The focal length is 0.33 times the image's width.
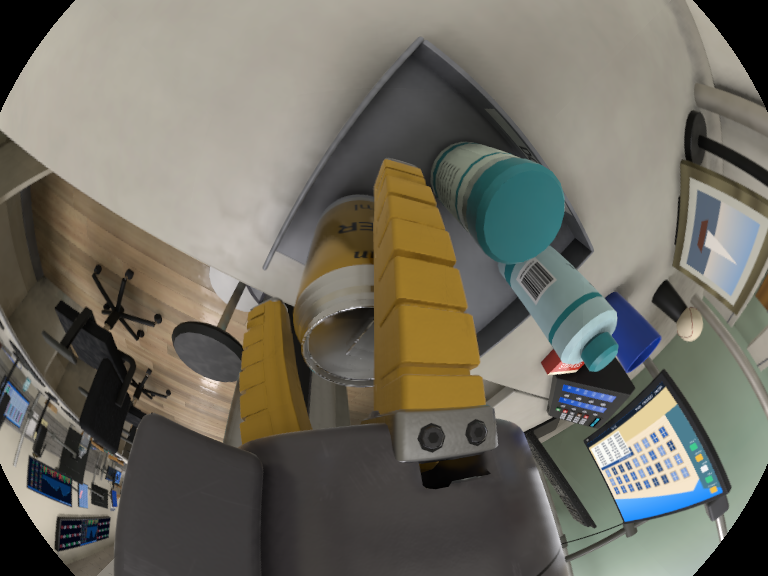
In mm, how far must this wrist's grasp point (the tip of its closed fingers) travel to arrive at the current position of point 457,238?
113

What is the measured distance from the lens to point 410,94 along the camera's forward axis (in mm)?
138

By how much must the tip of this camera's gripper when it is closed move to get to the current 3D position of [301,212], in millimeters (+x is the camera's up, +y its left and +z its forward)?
(56, 52, 43)

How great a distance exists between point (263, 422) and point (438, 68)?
21.0cm

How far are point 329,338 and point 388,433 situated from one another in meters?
0.066

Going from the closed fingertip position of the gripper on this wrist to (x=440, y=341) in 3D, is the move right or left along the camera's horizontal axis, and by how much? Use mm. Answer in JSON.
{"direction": "right", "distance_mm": 22}

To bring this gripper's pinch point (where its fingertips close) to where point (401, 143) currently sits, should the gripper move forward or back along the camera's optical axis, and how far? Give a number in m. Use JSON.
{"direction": "forward", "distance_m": 0.019}

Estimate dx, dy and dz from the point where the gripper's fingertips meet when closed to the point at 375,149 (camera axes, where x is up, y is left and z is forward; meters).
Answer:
(0.096, -0.006, 0.020)

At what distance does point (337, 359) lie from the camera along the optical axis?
0.107m

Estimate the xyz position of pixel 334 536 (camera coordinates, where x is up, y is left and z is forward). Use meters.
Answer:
(-0.034, 0.007, 0.023)

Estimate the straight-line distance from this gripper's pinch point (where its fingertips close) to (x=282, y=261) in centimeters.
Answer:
10.7

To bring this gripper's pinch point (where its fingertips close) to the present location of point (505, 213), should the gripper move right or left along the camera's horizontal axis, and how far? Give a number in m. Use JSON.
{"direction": "right", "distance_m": 0.069}

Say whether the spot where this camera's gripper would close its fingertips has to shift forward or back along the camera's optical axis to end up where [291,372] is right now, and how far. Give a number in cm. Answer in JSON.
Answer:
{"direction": "back", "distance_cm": 3.9}

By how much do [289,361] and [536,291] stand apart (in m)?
0.176

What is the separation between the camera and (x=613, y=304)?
288mm

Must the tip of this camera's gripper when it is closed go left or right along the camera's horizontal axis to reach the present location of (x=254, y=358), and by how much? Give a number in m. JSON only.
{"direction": "left", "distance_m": 0.047}

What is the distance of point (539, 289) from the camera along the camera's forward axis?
6.67 inches

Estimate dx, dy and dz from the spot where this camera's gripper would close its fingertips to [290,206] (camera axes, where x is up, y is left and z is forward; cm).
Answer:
(6.2, 6.1, 4.2)

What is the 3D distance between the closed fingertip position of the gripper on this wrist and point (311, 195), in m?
0.087

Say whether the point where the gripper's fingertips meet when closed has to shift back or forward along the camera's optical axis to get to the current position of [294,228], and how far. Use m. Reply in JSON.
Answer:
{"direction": "forward", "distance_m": 0.050}
